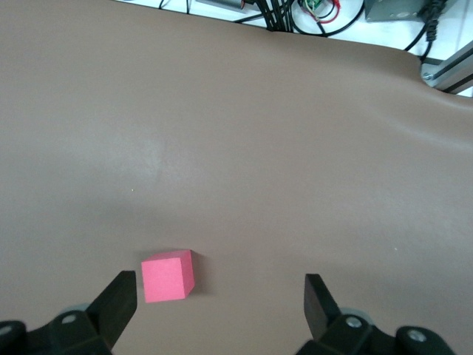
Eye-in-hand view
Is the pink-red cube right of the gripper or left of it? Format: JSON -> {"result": "left"}
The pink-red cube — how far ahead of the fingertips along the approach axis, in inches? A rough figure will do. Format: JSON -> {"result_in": 9}
